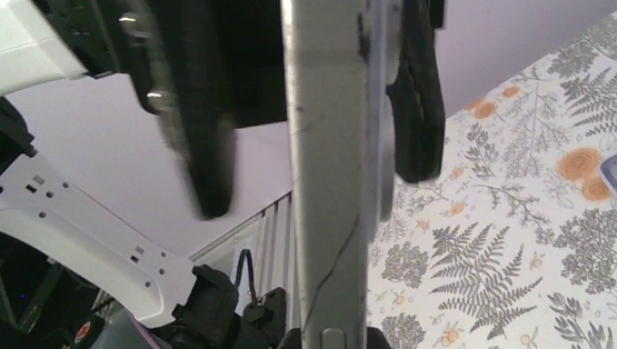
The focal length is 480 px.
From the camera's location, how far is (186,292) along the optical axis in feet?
1.56

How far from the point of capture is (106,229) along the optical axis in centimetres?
43.7

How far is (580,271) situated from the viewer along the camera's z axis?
38.1 centimetres

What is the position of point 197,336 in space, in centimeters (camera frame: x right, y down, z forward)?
(-11.0, 16.1, 47.5)

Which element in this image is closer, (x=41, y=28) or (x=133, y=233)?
(x=41, y=28)

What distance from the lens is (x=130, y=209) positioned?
0.83 m

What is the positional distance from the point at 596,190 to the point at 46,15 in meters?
0.44

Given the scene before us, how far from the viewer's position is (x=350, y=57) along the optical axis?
44 millimetres

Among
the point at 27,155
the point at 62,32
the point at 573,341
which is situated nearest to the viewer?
the point at 62,32

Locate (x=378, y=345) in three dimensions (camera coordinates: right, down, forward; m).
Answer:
(0.012, 0.030, 0.082)

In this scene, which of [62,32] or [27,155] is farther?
[27,155]

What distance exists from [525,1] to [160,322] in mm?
589

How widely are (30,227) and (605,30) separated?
644 mm

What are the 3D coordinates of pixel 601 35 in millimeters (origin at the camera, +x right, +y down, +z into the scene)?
(353, -168, 557)

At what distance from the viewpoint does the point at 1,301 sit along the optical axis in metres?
3.20

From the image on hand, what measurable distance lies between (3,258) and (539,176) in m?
3.78

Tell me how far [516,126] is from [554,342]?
0.903 ft

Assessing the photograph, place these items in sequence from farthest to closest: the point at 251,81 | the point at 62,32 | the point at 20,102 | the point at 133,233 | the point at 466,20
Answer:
the point at 20,102
the point at 466,20
the point at 133,233
the point at 62,32
the point at 251,81

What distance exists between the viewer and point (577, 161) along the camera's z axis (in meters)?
0.46

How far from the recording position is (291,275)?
65.2 centimetres

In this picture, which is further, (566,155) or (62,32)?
(566,155)

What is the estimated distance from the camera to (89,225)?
0.43 meters

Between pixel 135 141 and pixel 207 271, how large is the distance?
0.34m
